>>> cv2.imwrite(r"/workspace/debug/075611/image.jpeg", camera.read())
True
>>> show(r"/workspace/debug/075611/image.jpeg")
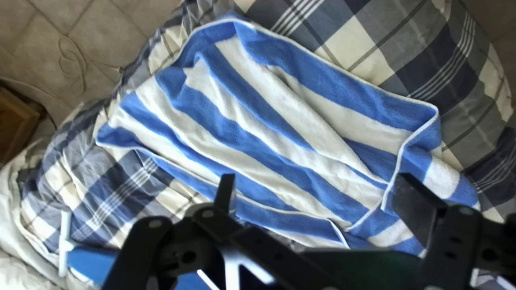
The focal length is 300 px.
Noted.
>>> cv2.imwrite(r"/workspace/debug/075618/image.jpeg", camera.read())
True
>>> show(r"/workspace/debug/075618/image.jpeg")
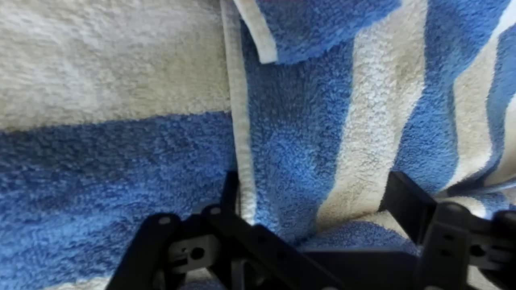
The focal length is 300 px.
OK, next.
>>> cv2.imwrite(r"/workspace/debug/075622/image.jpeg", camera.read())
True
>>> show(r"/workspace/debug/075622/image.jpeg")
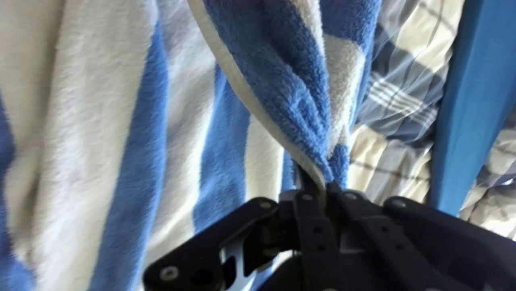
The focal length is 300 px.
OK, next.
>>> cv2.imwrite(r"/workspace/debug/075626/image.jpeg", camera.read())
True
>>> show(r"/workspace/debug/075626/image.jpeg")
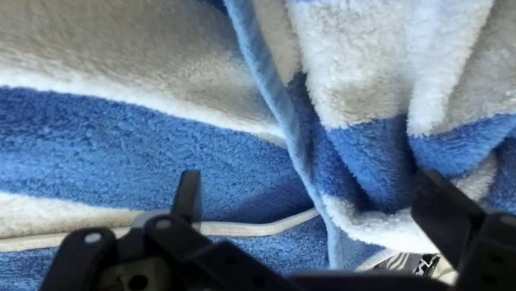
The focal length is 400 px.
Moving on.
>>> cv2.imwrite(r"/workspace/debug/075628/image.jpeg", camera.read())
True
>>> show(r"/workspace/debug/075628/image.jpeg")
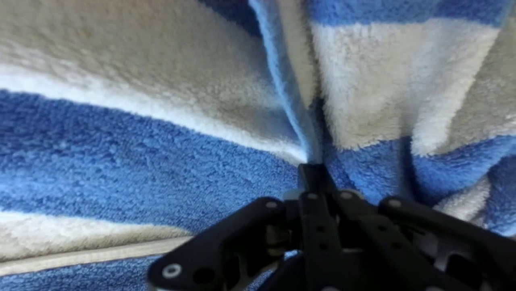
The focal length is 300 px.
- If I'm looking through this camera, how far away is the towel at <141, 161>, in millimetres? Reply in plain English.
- About 134 mm from the camera.
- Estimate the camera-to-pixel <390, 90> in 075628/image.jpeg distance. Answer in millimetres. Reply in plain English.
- Close to 166 mm.
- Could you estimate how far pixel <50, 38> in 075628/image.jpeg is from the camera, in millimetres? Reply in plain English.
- 79 mm.
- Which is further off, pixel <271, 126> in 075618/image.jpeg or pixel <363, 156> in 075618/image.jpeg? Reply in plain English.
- My answer is pixel <363, 156> in 075618/image.jpeg.
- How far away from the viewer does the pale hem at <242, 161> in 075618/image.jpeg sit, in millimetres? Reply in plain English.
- About 142 mm.
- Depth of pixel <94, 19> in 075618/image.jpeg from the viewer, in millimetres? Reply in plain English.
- Depth: 104 mm.
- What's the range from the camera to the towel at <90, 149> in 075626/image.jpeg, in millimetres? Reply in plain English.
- Around 170 mm.
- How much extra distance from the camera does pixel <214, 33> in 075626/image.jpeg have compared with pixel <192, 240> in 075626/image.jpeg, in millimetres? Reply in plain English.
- Pixel <214, 33> in 075626/image.jpeg sits 62 mm further back.
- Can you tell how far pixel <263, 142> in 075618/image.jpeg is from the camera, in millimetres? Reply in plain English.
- About 145 mm.
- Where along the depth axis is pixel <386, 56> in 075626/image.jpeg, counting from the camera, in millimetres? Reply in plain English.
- Maybe 205 mm.
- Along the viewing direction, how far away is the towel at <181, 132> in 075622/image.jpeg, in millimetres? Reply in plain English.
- 288 mm, roughly.
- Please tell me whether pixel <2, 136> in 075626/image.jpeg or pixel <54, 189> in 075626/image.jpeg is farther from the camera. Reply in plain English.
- My answer is pixel <54, 189> in 075626/image.jpeg.
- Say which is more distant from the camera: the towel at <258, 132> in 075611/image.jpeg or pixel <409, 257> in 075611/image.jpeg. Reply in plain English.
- The towel at <258, 132> in 075611/image.jpeg is the more distant one.
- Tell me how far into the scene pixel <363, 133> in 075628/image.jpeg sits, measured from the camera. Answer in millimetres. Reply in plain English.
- It's roughly 173 mm from the lens.
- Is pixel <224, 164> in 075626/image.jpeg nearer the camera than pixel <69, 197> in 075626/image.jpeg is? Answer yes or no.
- no
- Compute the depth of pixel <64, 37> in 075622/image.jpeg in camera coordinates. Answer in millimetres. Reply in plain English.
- 216 mm.
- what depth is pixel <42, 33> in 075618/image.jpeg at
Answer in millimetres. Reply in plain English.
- Pixel <42, 33> in 075618/image.jpeg sits about 98 mm away.
